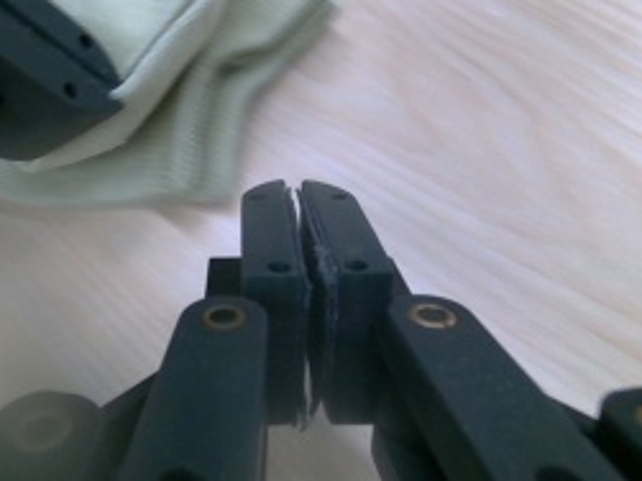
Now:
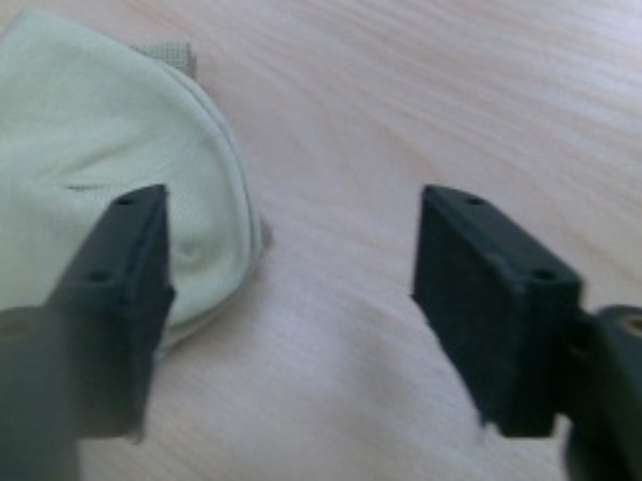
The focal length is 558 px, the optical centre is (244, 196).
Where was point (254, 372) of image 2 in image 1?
hidden
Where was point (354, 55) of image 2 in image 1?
[576, 55]
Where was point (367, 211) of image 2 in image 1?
[592, 256]
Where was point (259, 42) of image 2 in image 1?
[455, 27]
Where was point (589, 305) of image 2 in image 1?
on the gripper
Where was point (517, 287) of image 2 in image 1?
on the gripper
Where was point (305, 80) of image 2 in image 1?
[513, 81]
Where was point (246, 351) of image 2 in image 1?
hidden
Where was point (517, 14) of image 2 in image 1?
out of view
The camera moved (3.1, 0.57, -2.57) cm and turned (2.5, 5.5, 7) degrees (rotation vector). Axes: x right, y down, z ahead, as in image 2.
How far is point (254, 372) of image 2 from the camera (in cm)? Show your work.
Same point in image 1: hidden, so can't triangulate
Estimated depth ≈ 13.1 cm
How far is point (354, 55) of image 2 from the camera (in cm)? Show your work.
Same point in image 1: (576, 55)
Lens distortion: small
Corrected for the turn = (576, 55) rotated by (-2.5, -5.5, -7) degrees = (488, 53)
Shift in x = 488 - 354 = 134 px
Pixels from centre = 488 - 244 = 244 px
Depth = (focal length * move right - pixels from centre * move ahead) / shift = (558 * 3.1 - 244 * (-2.57)) / 134 = (1729.8 - (-627.08)) / 134 = 2356.88 / 134 = 17.6 cm
